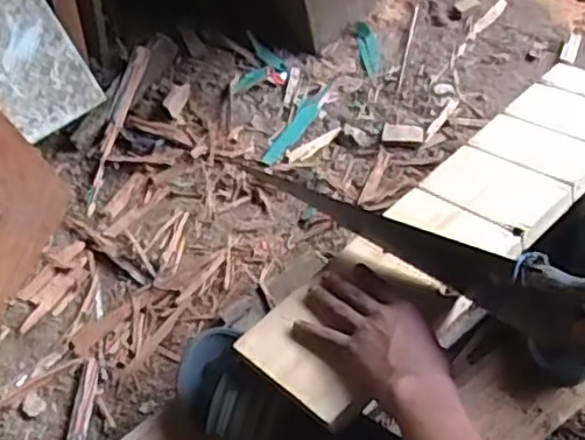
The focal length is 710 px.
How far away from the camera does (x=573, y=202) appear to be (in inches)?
25.40

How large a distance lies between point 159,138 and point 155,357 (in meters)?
0.290

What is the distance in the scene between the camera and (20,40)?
80.7cm

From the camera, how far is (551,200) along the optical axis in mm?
622

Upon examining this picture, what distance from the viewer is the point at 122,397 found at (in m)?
0.769

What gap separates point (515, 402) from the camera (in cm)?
64.3

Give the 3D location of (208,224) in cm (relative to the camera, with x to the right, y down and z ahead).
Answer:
(-10.0, 0.6, 86.6)

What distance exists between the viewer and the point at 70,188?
36.05 inches

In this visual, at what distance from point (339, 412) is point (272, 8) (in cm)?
67.7

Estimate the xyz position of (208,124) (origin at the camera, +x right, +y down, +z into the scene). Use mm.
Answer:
(-105, -120, 923)

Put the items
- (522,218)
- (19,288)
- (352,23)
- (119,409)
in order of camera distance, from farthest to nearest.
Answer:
(352,23), (19,288), (119,409), (522,218)

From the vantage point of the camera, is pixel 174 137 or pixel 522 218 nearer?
pixel 522 218

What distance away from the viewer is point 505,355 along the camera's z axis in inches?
25.98

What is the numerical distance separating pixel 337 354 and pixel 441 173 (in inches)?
8.87

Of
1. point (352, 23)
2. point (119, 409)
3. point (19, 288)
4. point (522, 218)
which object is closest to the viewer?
point (522, 218)

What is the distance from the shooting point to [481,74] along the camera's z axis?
0.906 meters

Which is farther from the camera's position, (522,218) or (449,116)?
(449,116)

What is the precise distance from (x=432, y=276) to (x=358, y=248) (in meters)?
0.087

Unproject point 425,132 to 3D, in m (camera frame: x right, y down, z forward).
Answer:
(0.166, -0.109, 0.877)

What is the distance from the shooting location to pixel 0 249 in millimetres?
832

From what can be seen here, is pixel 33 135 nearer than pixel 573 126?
No

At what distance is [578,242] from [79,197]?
23.44 inches

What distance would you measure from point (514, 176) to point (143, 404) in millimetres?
451
